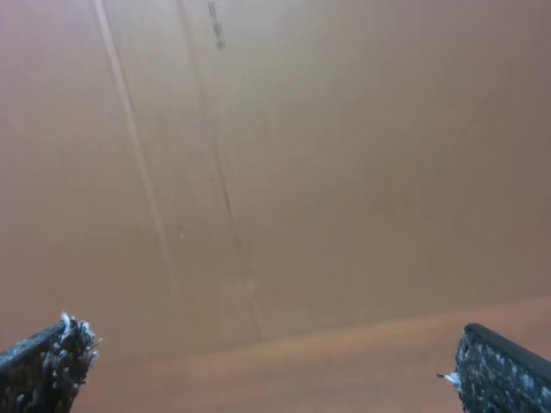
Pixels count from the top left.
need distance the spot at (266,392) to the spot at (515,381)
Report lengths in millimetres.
489 mm.
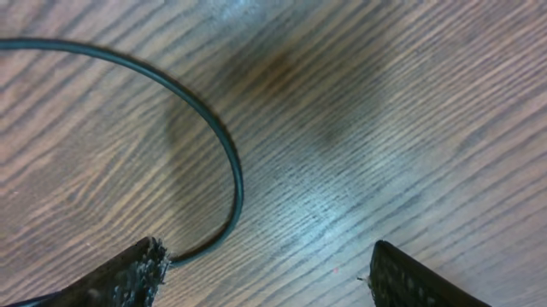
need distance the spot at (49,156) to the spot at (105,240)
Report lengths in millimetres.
52 mm.
